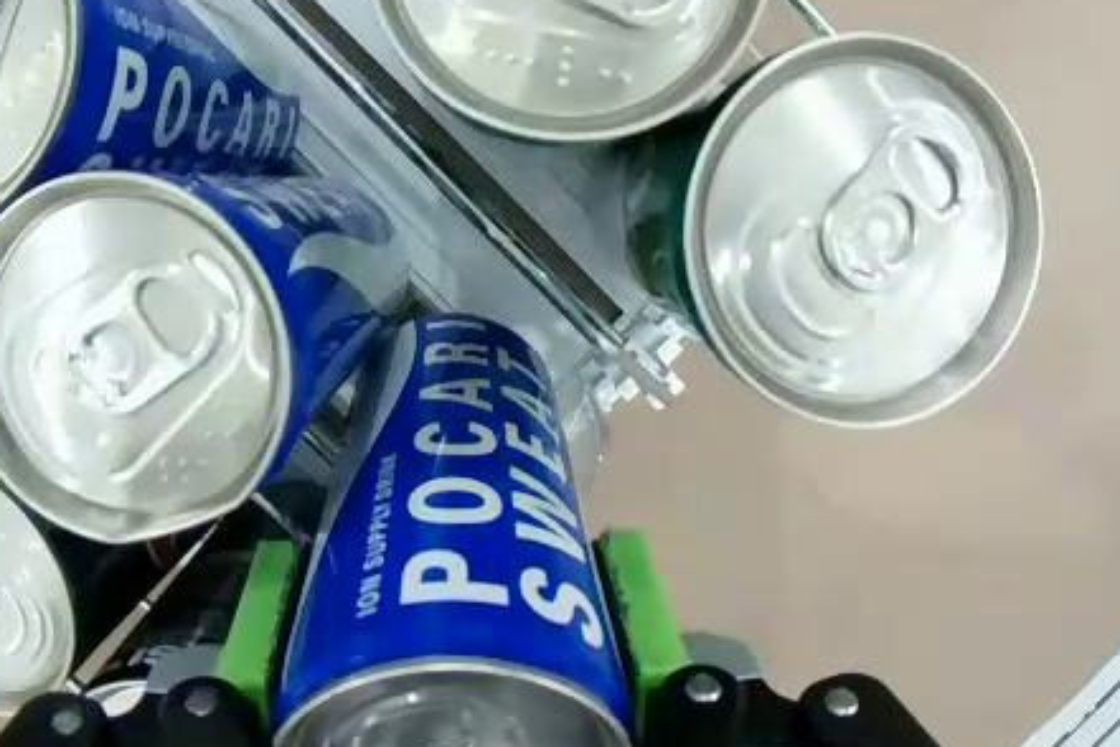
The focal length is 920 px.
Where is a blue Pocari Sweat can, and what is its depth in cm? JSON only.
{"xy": [455, 697], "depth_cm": 9.8}
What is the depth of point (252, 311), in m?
0.118
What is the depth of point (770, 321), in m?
0.113
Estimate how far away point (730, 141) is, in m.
0.111
